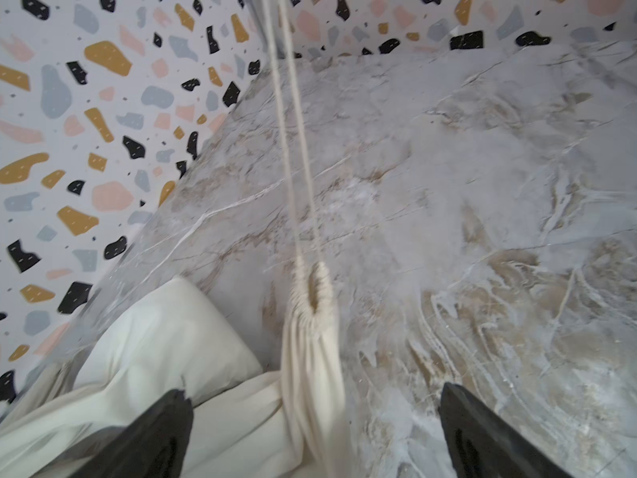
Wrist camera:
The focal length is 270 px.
**Question:** How far away does the grey marble tabletop near (517,207) sit from the point where this was shot, in centimeters?
**Answer:** 30.6 centimeters

**Question:** Where along the depth axis is the spot at pixel (277,159), counting from the camera, in centimeters?
**Answer:** 47.0 centimeters

**Question:** Estimate the distance from the camera to the spot at pixel (44,378). Report lengths in centimeters.
**Answer:** 29.7 centimeters

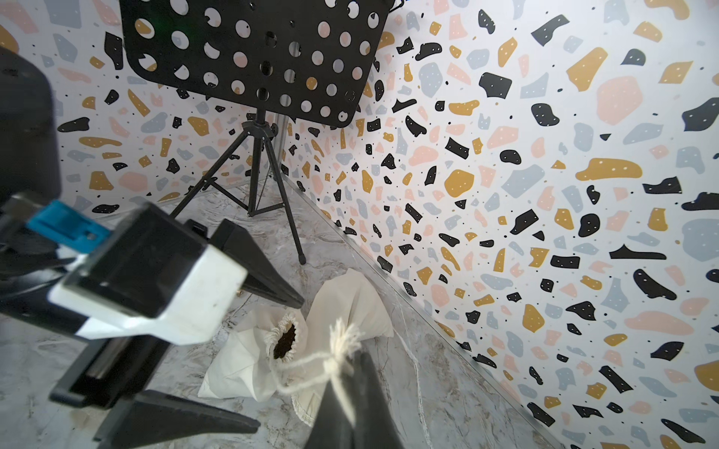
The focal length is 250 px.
**Question:** How far away does the spot at pixel (472,367) sit from the point where this was shot, in centimeters?
**Answer:** 63.2 centimeters

**Question:** Where along the depth axis is the spot at pixel (520,34), counting from the camera, in centimeters?
**Answer:** 42.6 centimeters

**Question:** Estimate the distance from the camera to the spot at pixel (348,408). Report lengths in centimeters.
**Answer:** 6.7 centimeters

